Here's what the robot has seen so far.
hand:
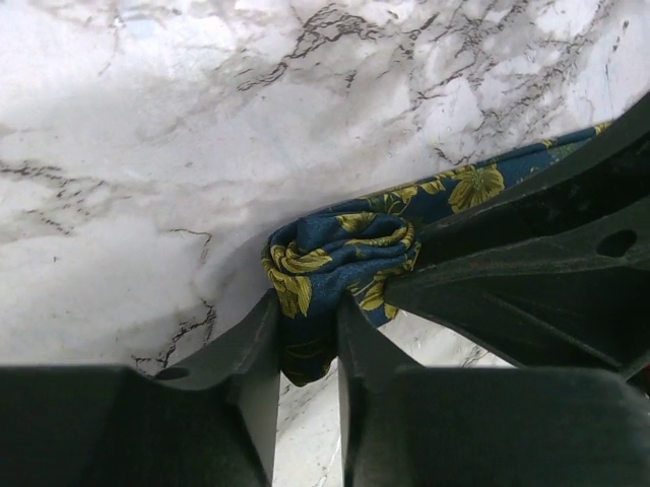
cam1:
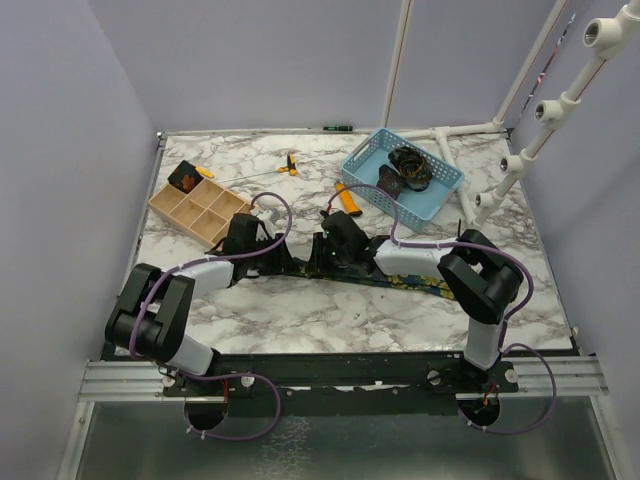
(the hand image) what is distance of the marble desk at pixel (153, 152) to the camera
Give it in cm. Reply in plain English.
That's 12.3 cm.

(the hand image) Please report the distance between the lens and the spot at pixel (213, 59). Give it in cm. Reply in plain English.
Somewhere near 12.8 cm.

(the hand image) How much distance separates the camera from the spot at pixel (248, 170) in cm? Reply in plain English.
That's 14.2 cm.

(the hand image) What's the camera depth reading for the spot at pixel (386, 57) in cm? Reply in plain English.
16.7 cm or so.

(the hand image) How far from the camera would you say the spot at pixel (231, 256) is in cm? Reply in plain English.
Maybe 14.4 cm.

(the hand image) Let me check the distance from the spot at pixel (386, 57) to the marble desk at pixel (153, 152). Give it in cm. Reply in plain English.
10.4 cm or so.

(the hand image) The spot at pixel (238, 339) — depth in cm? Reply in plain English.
It's roughly 9.6 cm from the lens.

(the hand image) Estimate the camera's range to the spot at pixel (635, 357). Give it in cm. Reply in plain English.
11.9 cm, roughly.

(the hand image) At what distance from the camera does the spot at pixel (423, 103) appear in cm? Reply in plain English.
It's about 18.4 cm away.

